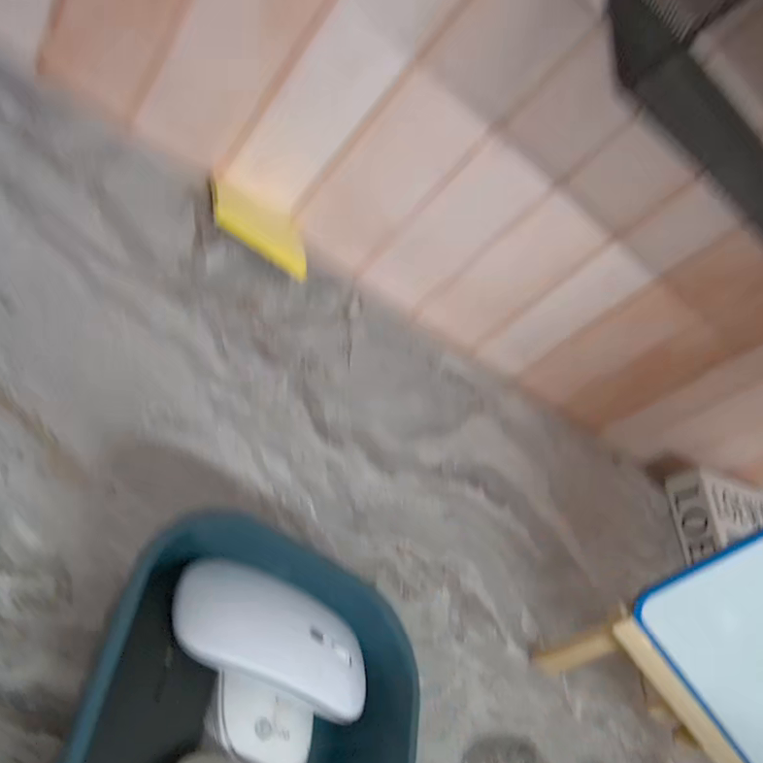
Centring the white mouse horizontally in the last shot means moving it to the right.
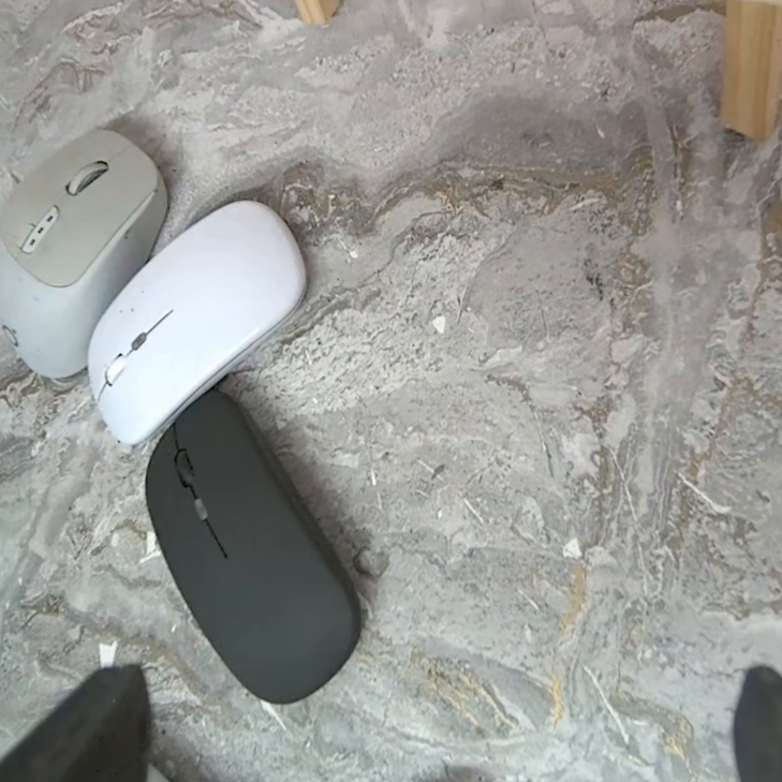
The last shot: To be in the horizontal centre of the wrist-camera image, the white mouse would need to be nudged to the right.
